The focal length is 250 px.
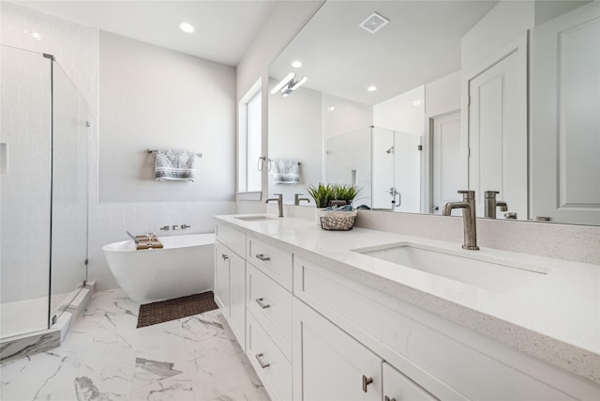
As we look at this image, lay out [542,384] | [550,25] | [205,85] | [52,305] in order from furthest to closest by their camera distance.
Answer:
[205,85] > [52,305] > [550,25] > [542,384]

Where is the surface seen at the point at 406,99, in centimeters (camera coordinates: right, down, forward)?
(46, -44, 110)

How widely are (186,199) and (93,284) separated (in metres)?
1.18

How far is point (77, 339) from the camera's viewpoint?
5.52 feet

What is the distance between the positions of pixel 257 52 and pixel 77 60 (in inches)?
69.0

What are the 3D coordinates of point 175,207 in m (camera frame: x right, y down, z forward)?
(-1.44, 0.08, 2.94)

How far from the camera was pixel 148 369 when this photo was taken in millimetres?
1413

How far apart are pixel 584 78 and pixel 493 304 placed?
66cm

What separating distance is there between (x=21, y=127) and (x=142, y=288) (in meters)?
1.62

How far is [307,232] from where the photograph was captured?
119 cm

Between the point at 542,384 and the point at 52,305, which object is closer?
the point at 542,384

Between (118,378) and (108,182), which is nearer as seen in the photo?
(118,378)

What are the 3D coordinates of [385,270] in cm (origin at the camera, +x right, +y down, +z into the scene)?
(19, 16, 57)

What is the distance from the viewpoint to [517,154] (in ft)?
2.47

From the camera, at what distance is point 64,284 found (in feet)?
6.79

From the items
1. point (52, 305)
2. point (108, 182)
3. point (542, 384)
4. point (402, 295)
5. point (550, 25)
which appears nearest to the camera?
point (542, 384)

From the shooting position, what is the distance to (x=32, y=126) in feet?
6.78

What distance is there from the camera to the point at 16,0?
2.15 m

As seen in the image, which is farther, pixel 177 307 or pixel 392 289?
pixel 177 307

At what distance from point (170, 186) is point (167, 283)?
1.16 metres

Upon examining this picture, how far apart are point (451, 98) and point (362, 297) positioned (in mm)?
807

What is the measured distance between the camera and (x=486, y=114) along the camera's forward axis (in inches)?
33.0

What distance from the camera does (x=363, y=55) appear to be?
1.38 m
